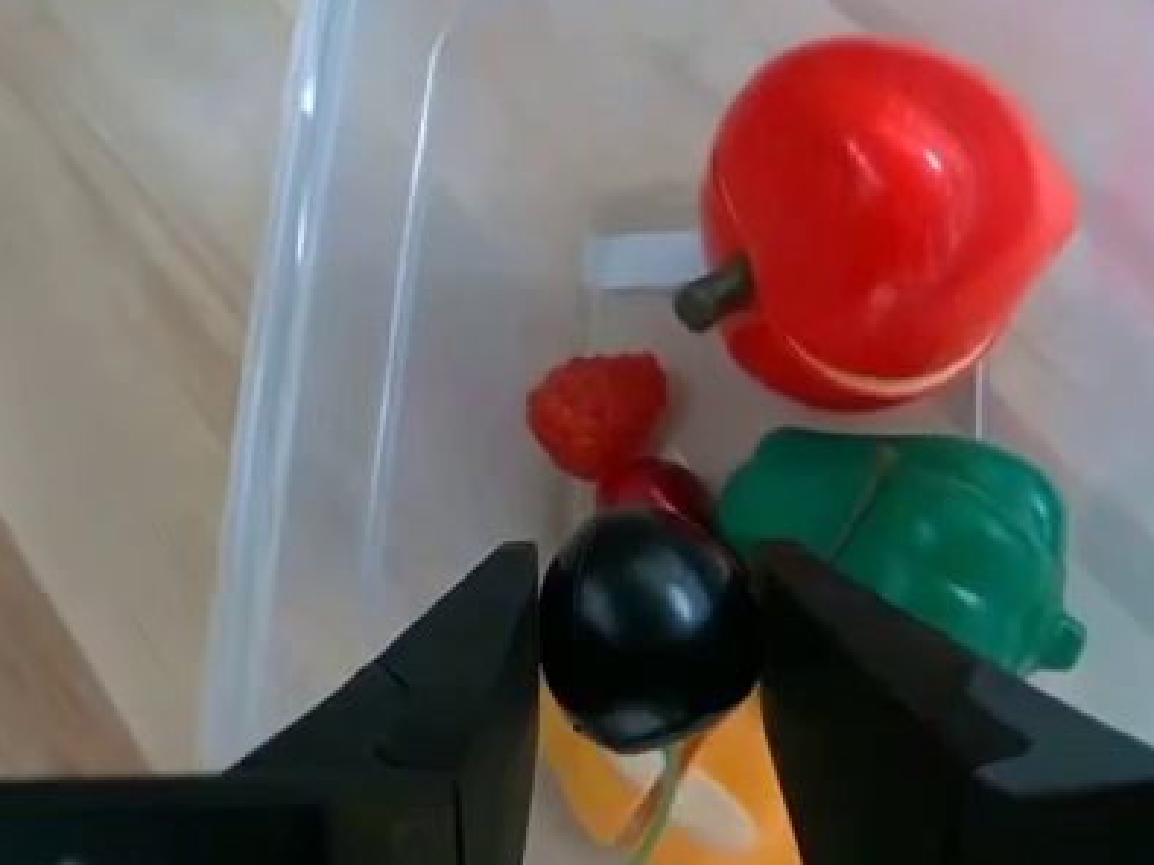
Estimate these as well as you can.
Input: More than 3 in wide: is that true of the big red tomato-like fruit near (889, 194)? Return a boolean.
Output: False
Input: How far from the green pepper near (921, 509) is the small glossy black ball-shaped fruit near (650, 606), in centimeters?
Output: approx 6.3 cm
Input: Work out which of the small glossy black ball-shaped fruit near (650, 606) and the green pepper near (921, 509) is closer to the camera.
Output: The small glossy black ball-shaped fruit.
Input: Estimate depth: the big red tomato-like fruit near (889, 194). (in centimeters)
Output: That's 13.6 cm.
